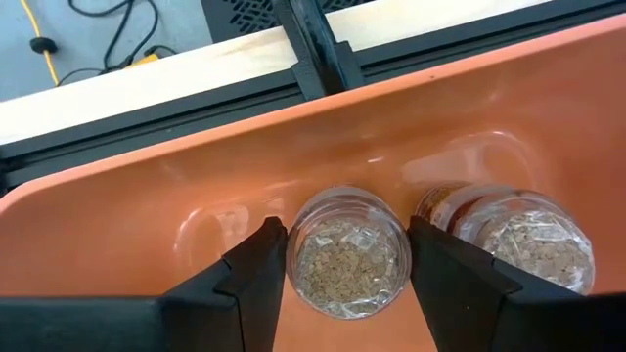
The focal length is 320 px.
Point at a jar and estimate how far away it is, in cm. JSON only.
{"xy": [348, 249], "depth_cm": 8.8}
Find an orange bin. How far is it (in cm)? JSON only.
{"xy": [507, 116], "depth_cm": 12.0}
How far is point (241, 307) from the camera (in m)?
0.06
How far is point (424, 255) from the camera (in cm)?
8.8
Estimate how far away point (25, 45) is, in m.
1.06
